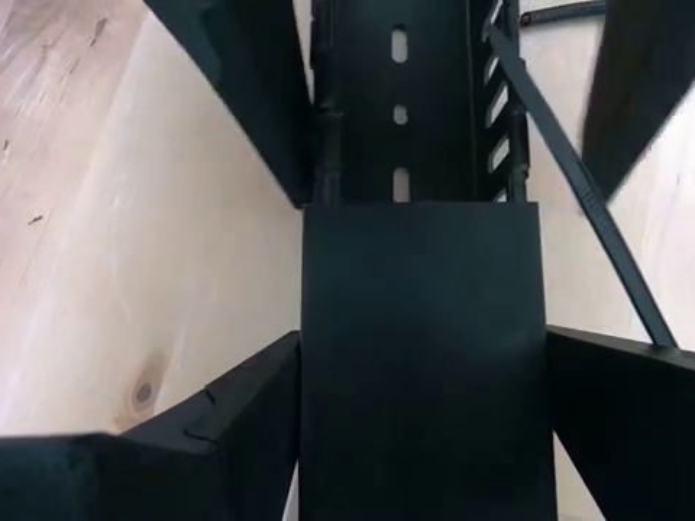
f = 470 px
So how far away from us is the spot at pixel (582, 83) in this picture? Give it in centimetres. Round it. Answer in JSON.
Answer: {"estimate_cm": 15}
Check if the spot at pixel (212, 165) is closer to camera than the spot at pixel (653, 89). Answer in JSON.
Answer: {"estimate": false}
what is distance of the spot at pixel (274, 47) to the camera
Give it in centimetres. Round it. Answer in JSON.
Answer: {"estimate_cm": 10}
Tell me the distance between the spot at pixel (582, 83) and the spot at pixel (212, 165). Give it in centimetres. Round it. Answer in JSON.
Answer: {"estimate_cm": 12}
